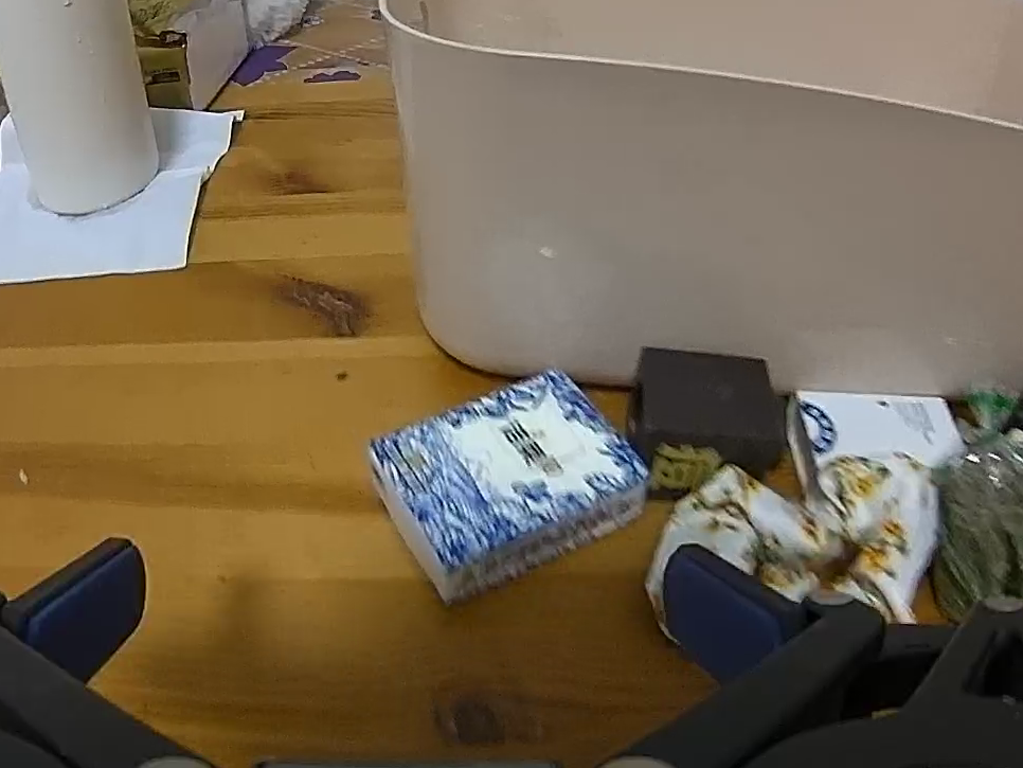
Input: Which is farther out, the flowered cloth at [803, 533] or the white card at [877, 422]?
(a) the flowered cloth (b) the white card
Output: b
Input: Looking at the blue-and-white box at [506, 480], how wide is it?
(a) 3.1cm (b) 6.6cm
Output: b
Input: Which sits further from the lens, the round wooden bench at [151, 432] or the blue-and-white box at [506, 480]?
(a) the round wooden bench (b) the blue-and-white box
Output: a
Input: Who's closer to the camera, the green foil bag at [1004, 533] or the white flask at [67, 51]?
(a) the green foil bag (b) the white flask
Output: a
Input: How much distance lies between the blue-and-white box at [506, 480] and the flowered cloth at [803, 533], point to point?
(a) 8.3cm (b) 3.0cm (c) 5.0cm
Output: a
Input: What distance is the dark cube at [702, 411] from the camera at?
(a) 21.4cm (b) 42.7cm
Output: a
